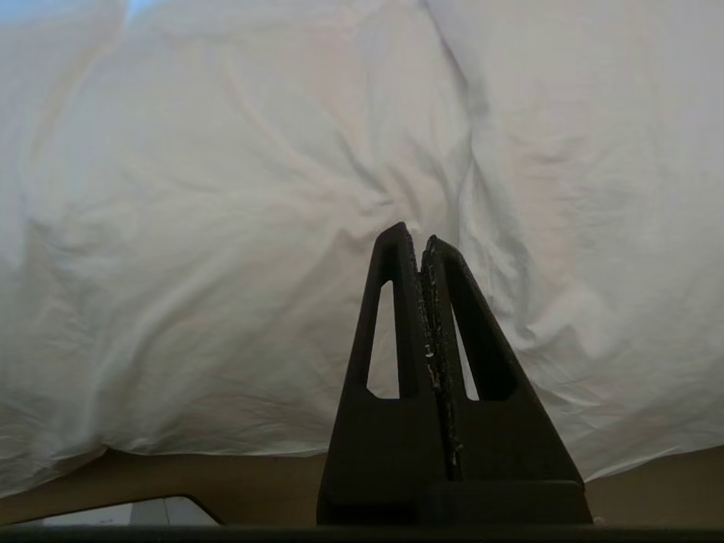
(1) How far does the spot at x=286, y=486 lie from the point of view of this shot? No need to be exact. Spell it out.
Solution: sixty-six centimetres
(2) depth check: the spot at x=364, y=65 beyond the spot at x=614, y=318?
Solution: yes
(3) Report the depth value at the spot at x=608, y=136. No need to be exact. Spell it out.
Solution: forty centimetres
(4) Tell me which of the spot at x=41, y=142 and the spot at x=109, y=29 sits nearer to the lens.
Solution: the spot at x=41, y=142
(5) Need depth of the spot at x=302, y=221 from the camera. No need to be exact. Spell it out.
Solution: forty-four centimetres
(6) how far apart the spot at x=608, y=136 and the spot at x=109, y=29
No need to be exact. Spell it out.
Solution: sixty-two centimetres
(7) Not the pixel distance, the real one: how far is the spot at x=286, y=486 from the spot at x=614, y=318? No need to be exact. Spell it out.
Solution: forty-eight centimetres
